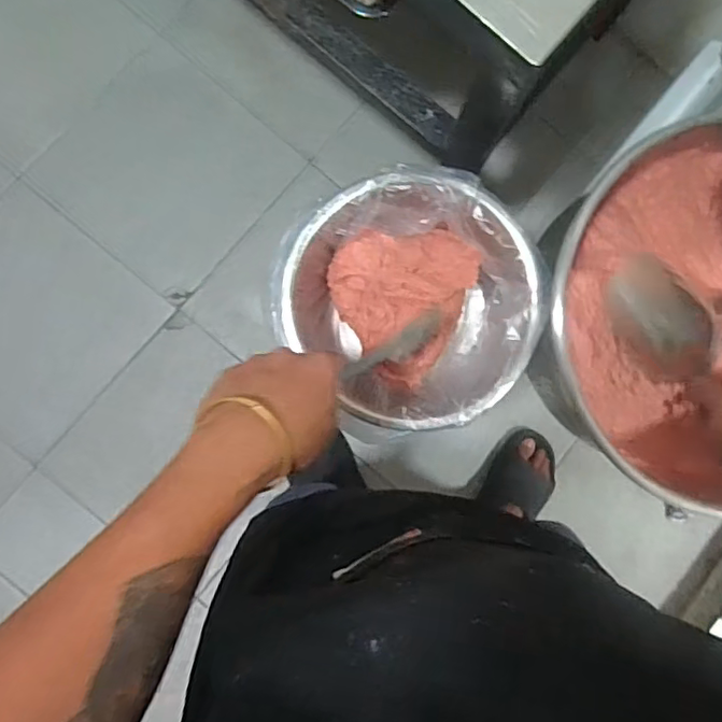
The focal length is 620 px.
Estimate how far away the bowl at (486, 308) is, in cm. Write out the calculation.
Edge pixels: (269, 298), (542, 300)
True size ≈ 33.2 cm
Size in the image = √((542 − 269)² + (300 − 298)²) = 273 px
Distance = focal length × true size / size in the image = 620 × 33.2 / 273 = 75.4 cm
